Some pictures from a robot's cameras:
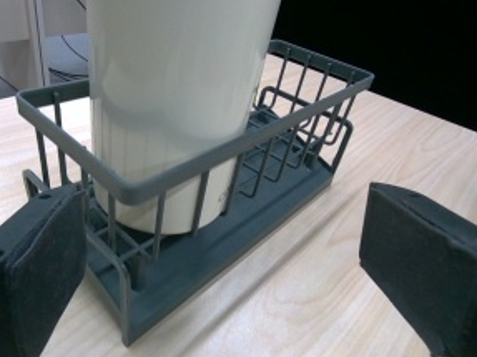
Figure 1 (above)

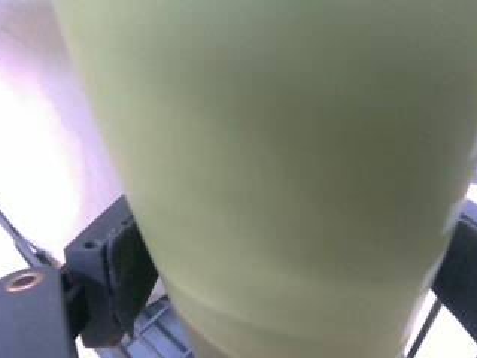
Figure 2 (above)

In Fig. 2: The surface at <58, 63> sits 9 cm from the camera.
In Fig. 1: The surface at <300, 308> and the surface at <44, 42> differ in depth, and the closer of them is the surface at <300, 308>.
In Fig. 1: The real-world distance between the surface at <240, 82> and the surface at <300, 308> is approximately 14 cm.
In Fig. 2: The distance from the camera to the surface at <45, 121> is 10 cm.
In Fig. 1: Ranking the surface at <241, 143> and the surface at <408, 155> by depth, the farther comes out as the surface at <408, 155>.
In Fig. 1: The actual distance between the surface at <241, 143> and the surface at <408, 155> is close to 31 cm.
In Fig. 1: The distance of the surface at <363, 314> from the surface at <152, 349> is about 13 cm.
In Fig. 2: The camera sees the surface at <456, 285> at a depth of 7 cm.
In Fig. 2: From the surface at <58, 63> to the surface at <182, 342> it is 15 cm.
